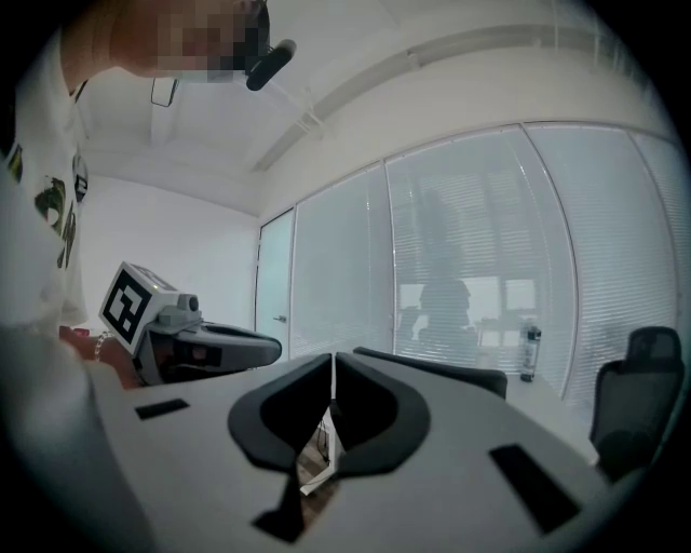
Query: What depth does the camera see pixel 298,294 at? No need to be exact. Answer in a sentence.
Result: The distance between the lens and pixel 298,294 is 1612 mm.
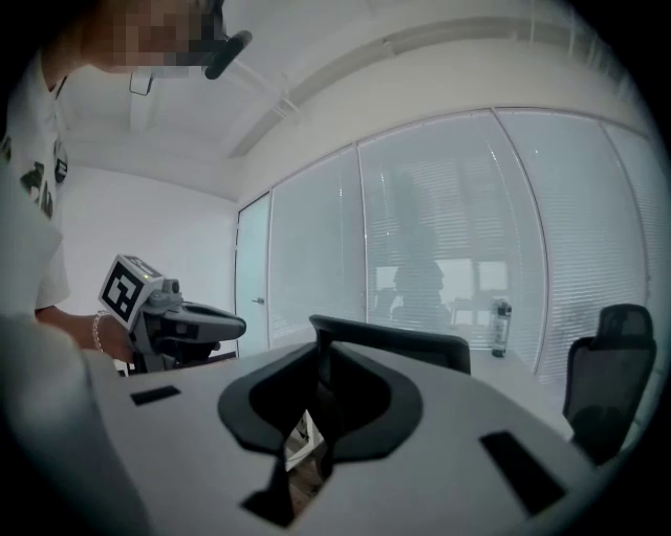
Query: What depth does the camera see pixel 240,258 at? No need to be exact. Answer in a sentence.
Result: The distance between the lens and pixel 240,258 is 2115 mm.
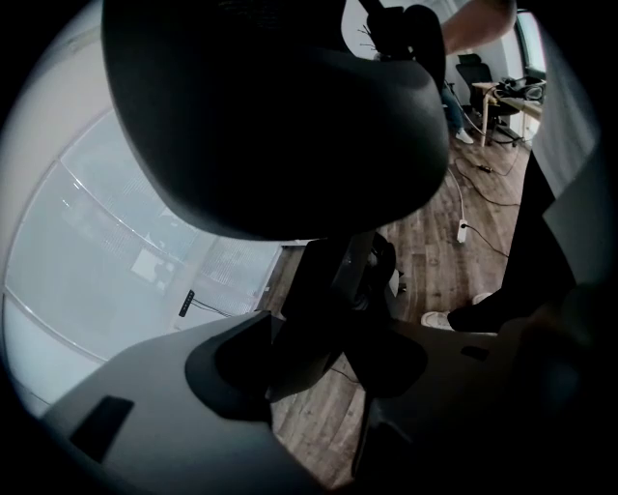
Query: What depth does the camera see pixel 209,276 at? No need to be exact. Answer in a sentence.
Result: The distance between the lens and pixel 209,276 is 1166 mm.
